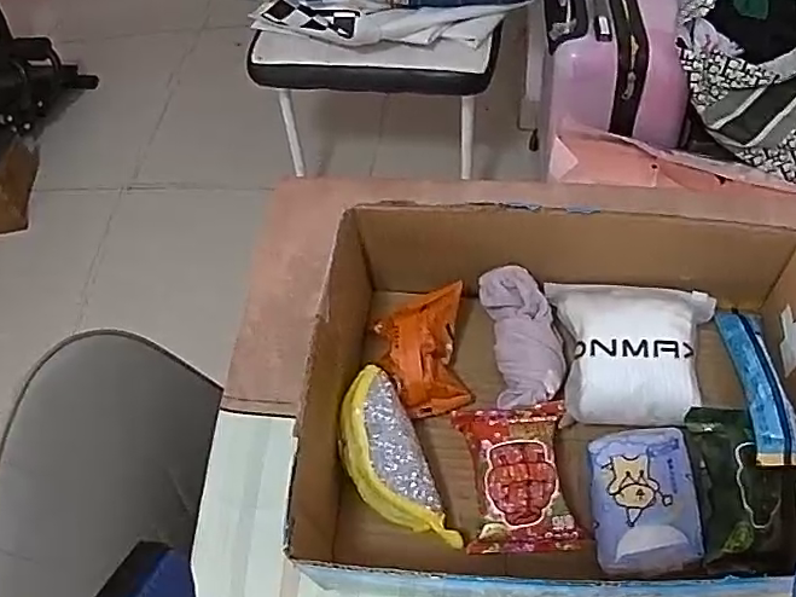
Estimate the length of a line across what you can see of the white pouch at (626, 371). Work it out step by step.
Physical span ≈ 10.1 cm
Opposite edges: (624, 424), (630, 286)
Span in the image = √((630 − 624)² + (424 − 286)²) = 138 px
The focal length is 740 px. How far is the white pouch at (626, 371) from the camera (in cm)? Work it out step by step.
Distance from the camera = focal length × physical span ÷ span in the image = 740 × 10.1 ÷ 138 = 54.2 cm
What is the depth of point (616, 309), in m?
0.525
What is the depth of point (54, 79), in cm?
159.6
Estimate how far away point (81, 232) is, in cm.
152.1
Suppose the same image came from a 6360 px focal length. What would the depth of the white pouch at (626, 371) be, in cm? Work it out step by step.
Distance from the camera = focal length × physical span ÷ span in the image = 6360 × 10.1 ÷ 138 = 465.5 cm
